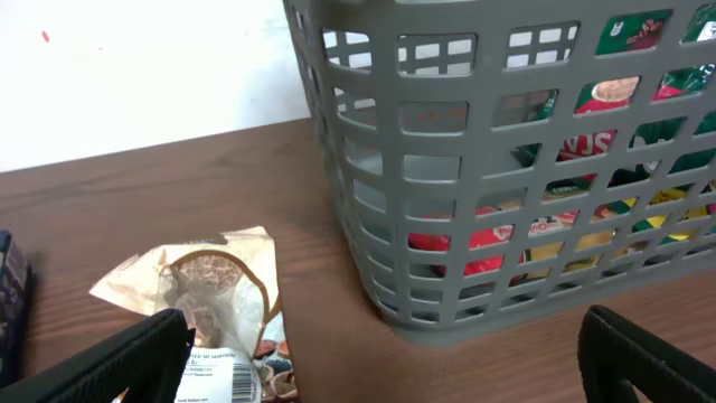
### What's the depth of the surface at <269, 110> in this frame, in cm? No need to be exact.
59 cm

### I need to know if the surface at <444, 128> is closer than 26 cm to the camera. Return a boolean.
False

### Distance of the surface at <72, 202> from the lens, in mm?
447 mm

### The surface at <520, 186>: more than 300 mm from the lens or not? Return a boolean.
False

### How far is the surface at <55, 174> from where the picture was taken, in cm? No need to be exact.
51 cm

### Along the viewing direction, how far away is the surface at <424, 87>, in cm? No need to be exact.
13 cm

